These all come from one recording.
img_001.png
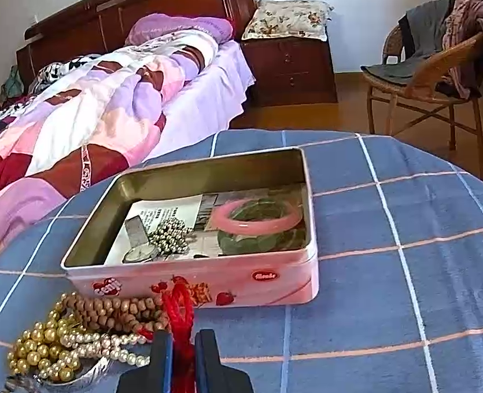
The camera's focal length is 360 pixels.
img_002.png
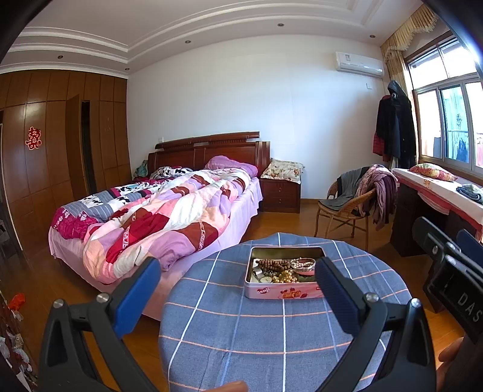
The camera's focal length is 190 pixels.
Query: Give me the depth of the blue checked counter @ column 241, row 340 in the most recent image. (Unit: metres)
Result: About 0.262 meters.
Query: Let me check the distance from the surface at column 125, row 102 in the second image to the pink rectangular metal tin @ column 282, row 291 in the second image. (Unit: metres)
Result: About 4.079 meters.
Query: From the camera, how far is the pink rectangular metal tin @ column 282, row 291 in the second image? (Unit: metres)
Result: About 0.349 meters.
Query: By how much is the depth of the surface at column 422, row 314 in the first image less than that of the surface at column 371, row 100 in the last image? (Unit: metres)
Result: 1.622 meters.
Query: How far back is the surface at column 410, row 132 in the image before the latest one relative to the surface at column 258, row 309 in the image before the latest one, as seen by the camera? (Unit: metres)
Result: About 1.349 meters.
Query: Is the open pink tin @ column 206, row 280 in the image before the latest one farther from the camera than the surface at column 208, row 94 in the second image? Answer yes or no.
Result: No.
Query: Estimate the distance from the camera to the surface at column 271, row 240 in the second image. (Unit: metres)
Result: About 0.582 meters.
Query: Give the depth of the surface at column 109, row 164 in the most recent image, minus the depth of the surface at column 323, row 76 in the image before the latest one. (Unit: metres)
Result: 0.670 meters.
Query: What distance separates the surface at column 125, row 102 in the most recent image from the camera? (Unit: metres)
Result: About 2.812 meters.
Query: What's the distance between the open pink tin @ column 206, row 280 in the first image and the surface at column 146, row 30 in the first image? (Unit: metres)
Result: About 2.119 meters.
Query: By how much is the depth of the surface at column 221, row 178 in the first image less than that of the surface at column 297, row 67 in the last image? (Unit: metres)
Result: 1.647 meters.
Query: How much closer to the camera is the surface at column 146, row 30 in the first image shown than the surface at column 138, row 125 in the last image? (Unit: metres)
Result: 0.972 meters.
